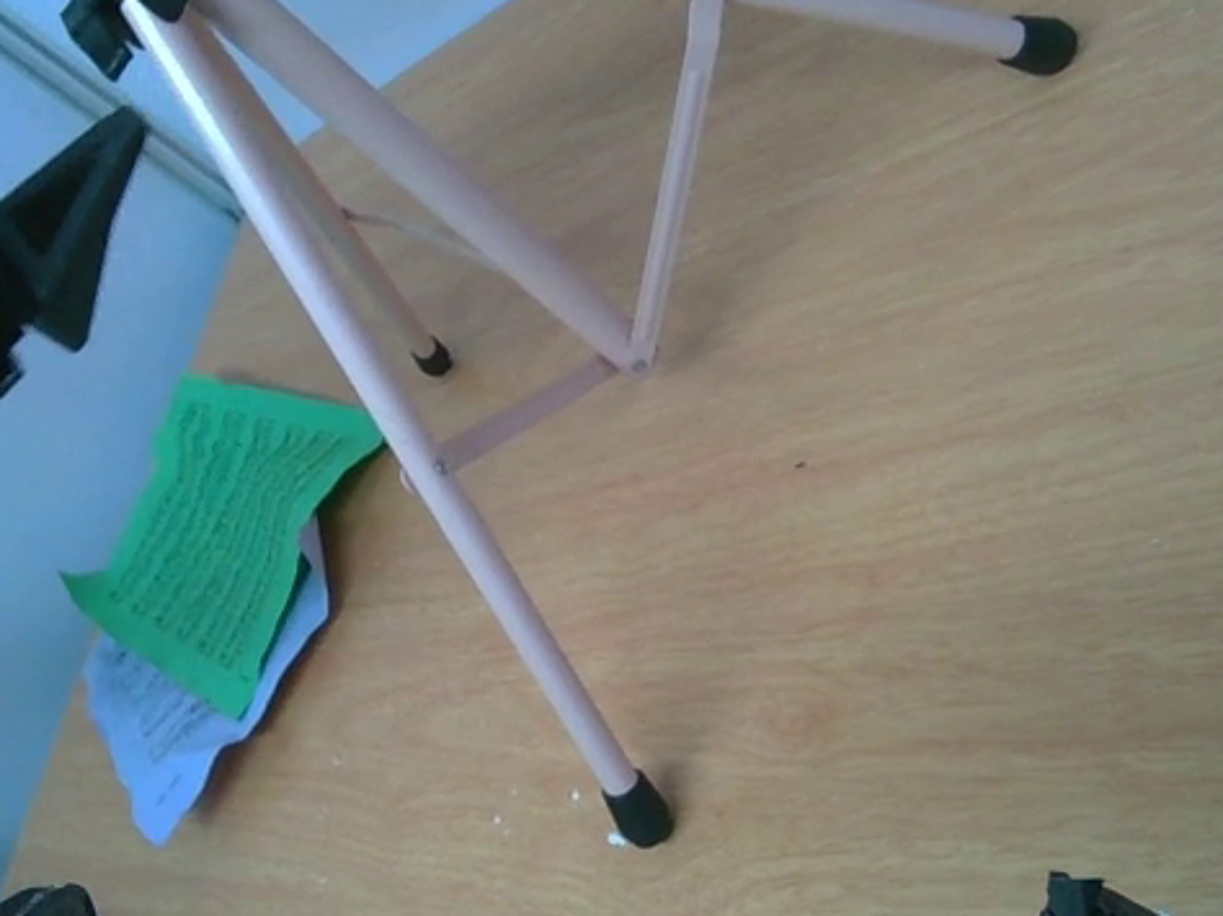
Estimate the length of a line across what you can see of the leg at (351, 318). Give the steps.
Real size ~ 30.0 cm
Edge pixels: (173, 25), (667, 836)
Size in the image = sqrt((667 - 173)**2 + (836 - 25)**2) = 950 px
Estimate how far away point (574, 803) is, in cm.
40.7
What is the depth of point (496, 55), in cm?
72.2
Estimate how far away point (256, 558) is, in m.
0.64
